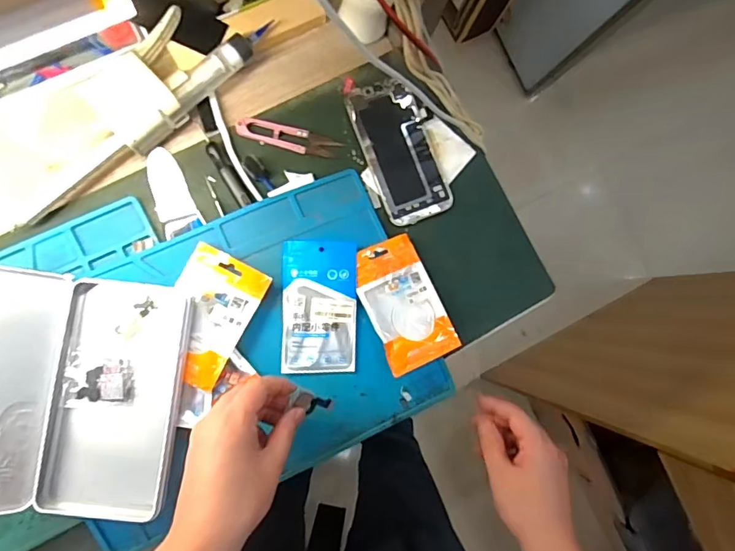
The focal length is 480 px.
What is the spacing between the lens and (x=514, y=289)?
19.69 inches

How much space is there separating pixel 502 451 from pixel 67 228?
17.59 inches

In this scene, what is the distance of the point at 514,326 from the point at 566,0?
2.572ft

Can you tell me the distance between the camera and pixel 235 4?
0.473m

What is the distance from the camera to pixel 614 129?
4.424 ft

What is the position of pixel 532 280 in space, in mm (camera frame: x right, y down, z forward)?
(173, 5, 504)

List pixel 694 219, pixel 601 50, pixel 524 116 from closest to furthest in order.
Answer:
pixel 601 50
pixel 524 116
pixel 694 219

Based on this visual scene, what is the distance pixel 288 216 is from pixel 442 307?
0.173 m

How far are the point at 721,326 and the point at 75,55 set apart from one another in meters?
1.082

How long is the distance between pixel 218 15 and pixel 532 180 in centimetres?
122.3

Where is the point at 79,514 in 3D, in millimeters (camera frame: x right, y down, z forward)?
(-247, 205, 412)

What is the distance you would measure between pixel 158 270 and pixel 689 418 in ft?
2.499

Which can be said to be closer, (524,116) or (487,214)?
(487,214)

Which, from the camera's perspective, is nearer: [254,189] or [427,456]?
[254,189]

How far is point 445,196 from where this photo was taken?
0.490 m

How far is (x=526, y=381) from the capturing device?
3.562 feet

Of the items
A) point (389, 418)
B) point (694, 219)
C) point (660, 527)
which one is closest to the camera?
point (389, 418)

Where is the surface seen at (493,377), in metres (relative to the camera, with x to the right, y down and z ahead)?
(0.332, 0.267, 1.265)

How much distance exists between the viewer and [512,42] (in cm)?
125.7

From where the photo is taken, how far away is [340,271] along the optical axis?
1.493 ft

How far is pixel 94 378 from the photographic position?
0.413 m

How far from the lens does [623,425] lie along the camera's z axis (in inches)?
31.08

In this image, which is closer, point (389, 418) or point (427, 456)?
point (389, 418)
